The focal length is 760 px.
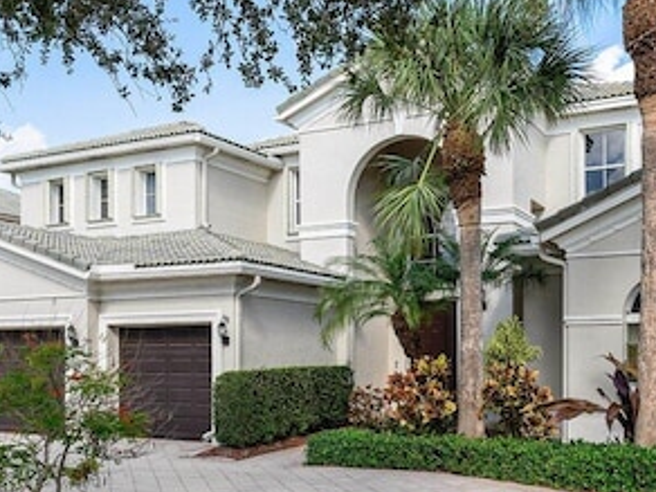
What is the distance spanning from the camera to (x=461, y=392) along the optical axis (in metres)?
11.7

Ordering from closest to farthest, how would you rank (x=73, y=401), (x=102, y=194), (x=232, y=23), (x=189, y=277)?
1. (x=73, y=401)
2. (x=232, y=23)
3. (x=189, y=277)
4. (x=102, y=194)

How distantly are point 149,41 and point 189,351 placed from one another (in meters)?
8.39

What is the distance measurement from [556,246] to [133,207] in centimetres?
1225

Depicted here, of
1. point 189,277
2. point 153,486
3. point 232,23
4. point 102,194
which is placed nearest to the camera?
point 232,23

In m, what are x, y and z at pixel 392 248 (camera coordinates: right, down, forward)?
(1.05, 0.02, 12.42)

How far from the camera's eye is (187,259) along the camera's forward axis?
1528cm

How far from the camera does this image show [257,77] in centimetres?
836

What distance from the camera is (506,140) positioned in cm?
1125

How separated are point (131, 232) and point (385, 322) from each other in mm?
7454

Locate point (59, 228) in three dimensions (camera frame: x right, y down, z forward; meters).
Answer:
(-7.89, -0.55, 22.49)

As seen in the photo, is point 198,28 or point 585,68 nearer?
point 198,28

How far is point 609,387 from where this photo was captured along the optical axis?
13.0 metres

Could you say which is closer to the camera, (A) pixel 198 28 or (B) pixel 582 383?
(A) pixel 198 28

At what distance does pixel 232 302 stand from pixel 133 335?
109 inches

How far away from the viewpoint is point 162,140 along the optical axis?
800 inches

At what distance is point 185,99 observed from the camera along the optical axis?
29.3 ft

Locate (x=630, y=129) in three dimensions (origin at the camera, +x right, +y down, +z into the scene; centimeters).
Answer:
(714, -277, 1786)

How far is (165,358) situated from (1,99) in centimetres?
780

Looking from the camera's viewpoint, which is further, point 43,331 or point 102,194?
point 102,194

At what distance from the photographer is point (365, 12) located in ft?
23.4

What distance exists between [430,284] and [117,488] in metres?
6.43

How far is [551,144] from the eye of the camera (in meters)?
19.0
